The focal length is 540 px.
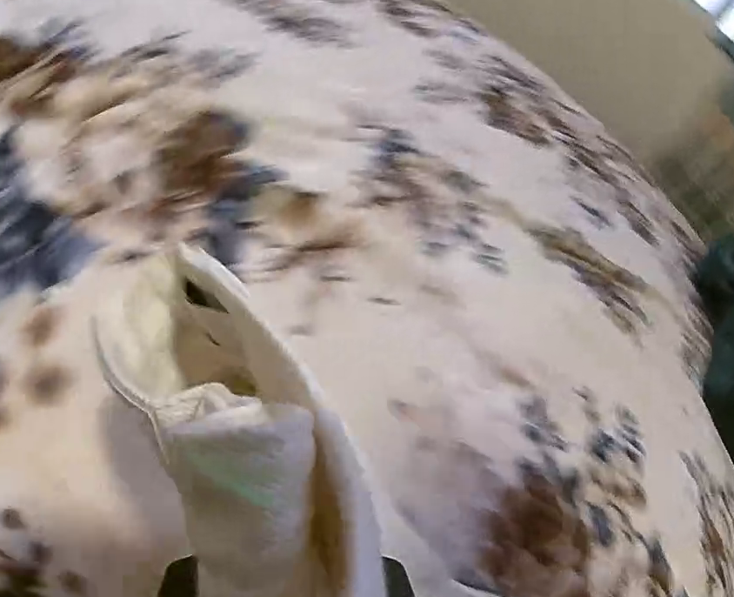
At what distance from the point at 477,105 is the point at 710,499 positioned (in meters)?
0.61

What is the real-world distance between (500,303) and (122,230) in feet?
1.00

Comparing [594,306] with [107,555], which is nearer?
[107,555]

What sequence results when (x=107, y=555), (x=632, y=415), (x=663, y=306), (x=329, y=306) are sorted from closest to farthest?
(x=107, y=555), (x=329, y=306), (x=632, y=415), (x=663, y=306)

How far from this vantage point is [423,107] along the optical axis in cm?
62.8

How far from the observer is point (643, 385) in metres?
0.53

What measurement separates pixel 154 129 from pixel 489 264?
0.30m

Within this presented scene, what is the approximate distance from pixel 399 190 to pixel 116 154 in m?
0.24

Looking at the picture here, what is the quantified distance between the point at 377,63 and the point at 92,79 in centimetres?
39.4

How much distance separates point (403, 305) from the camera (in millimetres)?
370

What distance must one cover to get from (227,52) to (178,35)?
0.05 meters

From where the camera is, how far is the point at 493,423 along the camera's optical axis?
1.144 feet

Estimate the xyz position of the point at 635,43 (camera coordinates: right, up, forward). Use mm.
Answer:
(871, 824, 1406)

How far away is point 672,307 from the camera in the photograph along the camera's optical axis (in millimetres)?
734

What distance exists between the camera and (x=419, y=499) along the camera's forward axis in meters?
0.28

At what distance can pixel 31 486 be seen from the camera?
17.1 cm

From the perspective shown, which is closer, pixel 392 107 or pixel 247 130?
pixel 247 130

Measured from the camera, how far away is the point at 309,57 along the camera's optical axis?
558 millimetres

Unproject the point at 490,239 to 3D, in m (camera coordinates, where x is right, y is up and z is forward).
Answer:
(0.120, 0.058, 0.508)

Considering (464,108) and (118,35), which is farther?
(464,108)

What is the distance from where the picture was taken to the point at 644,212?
941 mm

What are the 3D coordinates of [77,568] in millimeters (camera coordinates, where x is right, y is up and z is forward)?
(-108, -101, 162)

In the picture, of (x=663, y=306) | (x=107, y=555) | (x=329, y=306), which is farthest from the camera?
(x=663, y=306)
